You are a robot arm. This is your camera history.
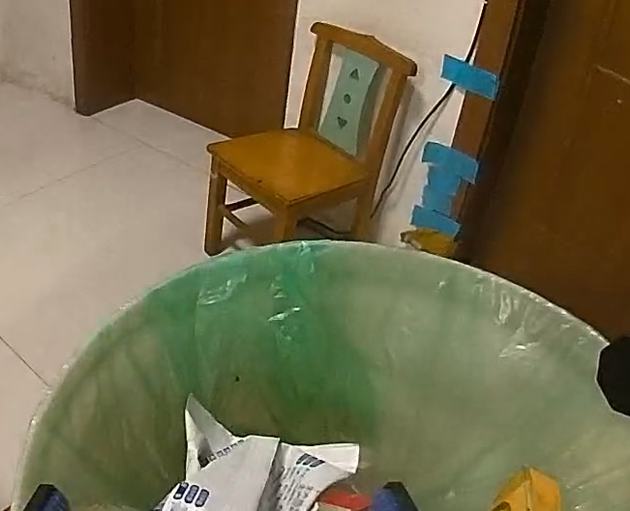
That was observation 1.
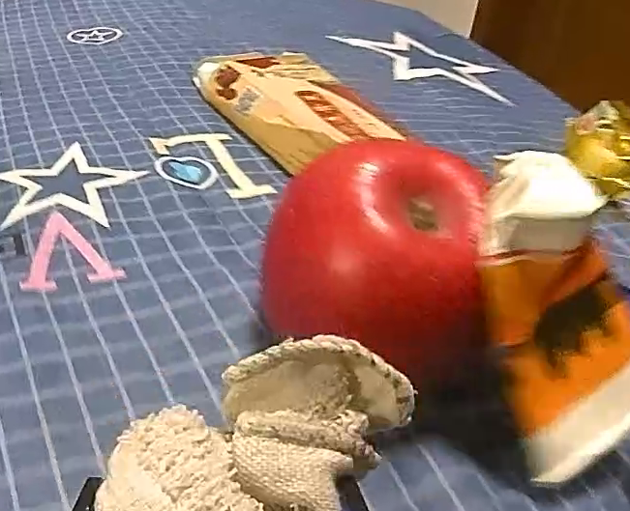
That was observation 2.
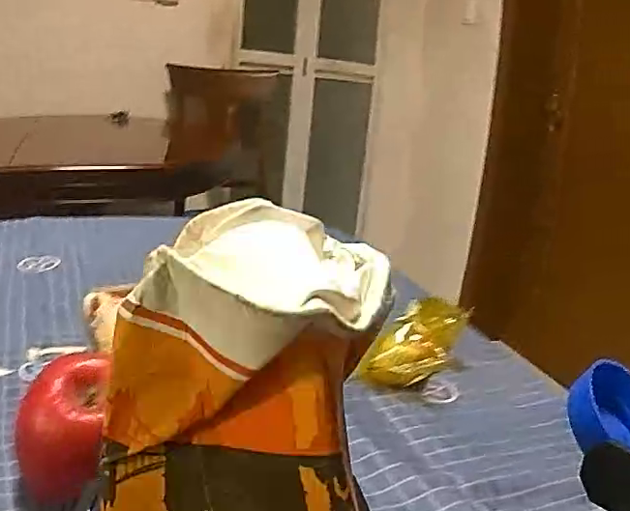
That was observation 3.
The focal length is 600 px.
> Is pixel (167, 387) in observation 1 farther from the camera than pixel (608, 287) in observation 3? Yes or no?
No
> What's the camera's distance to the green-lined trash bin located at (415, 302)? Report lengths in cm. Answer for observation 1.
24.5 cm
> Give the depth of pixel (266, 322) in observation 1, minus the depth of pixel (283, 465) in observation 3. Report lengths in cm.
14.1 cm
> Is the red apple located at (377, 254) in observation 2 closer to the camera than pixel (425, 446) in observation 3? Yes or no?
Yes
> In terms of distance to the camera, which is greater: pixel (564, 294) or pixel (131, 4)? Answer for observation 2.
Pixel (131, 4)
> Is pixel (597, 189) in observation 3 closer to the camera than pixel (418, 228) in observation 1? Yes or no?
No
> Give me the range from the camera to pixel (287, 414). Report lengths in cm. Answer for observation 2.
11.1 cm
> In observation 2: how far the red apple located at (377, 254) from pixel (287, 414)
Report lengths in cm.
5.5 cm
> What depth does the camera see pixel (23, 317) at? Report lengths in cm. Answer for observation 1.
110.4 cm
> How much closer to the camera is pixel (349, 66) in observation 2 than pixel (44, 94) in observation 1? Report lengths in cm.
156.7 cm
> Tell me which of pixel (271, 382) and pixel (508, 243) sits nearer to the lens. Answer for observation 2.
Pixel (271, 382)
